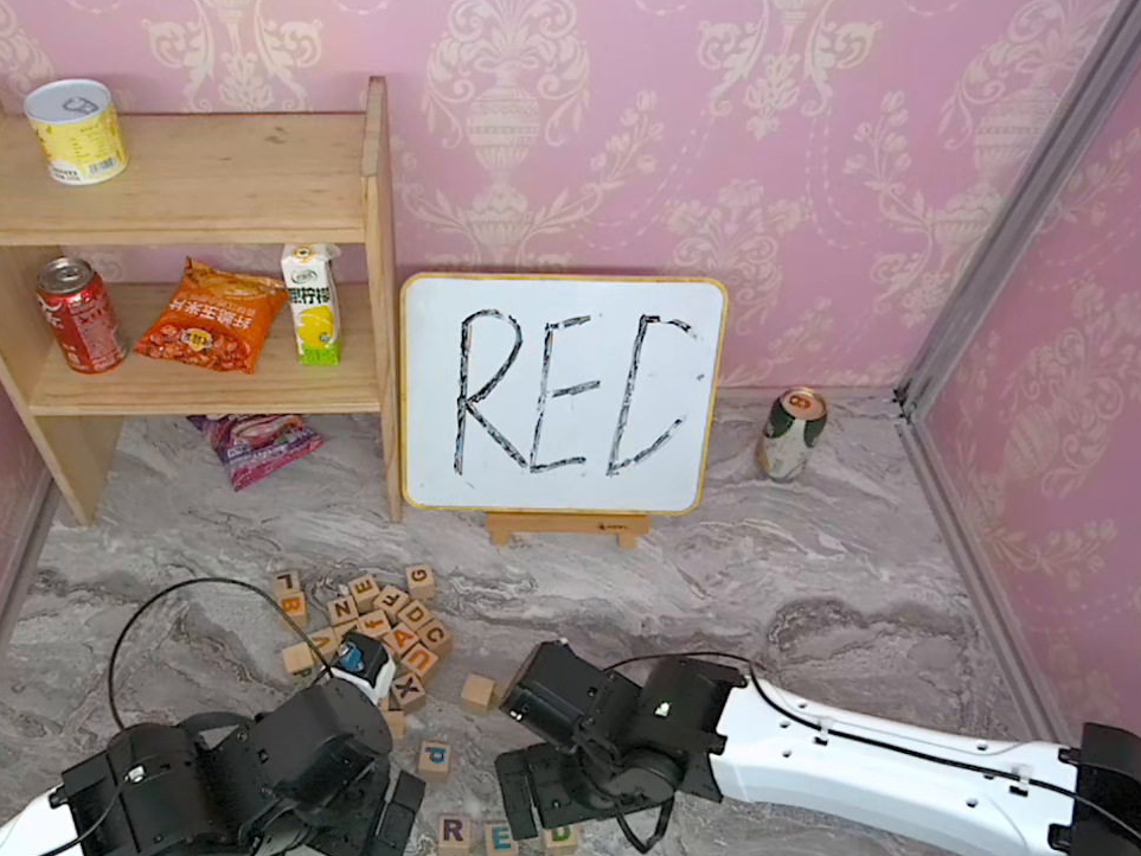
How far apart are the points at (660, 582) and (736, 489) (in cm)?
18.5
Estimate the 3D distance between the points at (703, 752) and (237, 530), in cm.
70.6
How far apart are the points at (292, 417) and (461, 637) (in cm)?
38.2
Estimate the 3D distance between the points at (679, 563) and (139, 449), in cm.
71.5
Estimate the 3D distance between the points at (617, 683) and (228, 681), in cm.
50.2
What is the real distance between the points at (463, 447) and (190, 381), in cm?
31.1
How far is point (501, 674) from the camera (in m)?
0.942
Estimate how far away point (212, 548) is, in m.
1.074
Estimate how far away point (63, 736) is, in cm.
92.6
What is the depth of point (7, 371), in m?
0.886
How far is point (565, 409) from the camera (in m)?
0.988
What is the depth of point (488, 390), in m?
0.983
